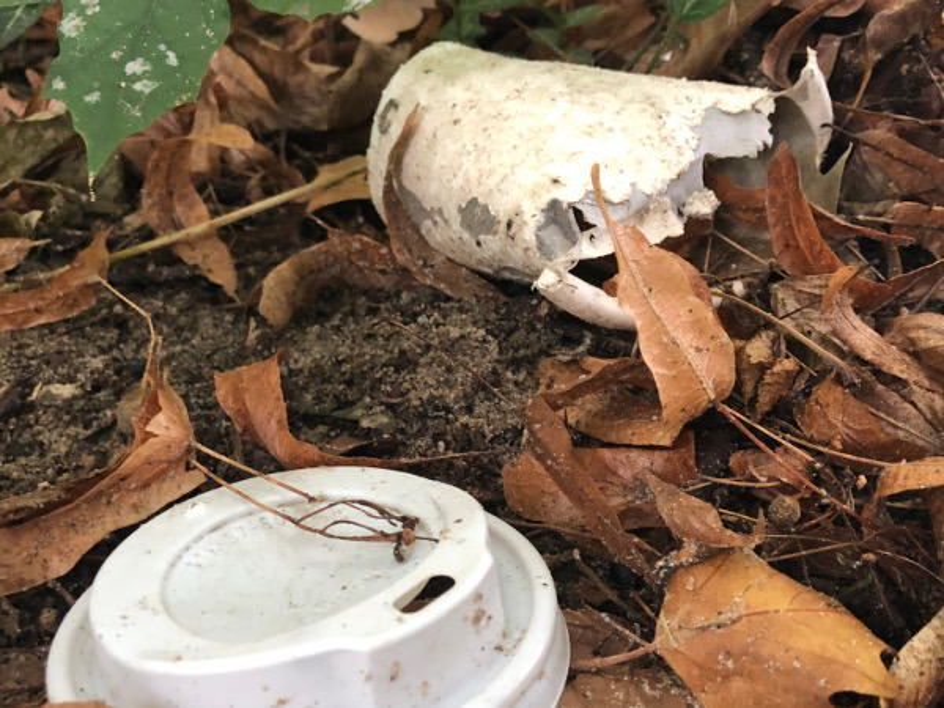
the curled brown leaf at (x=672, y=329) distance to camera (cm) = 28.7
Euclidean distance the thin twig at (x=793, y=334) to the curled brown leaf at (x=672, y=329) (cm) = 3.5
